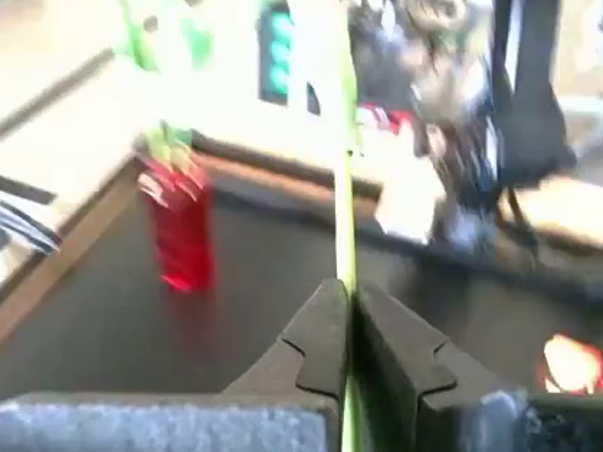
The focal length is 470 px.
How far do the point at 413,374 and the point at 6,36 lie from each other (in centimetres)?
315.3

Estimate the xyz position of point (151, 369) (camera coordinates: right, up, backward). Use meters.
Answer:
(-0.119, -0.114, -0.373)

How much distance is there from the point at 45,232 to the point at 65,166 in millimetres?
1613

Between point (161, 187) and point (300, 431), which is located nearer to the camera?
point (300, 431)

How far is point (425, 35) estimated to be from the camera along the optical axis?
2.24m

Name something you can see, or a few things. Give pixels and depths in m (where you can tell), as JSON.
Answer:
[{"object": "red vase", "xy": [177, 228], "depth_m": 0.374}, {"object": "held flower", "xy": [344, 177]}]

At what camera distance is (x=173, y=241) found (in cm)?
38.4

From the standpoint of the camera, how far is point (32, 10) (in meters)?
2.79

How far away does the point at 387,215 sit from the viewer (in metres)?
0.48

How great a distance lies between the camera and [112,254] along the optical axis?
45.2cm

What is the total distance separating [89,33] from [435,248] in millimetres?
2769

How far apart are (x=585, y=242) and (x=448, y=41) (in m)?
2.07

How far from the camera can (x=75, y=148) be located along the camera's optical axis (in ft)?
6.34

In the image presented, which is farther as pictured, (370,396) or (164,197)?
(164,197)

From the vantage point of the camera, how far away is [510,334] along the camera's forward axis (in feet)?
1.36

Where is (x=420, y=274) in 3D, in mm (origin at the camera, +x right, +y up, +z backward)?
(118, -47, -458)

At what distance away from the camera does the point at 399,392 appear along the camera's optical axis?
68 mm

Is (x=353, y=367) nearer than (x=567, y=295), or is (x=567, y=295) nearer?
(x=353, y=367)
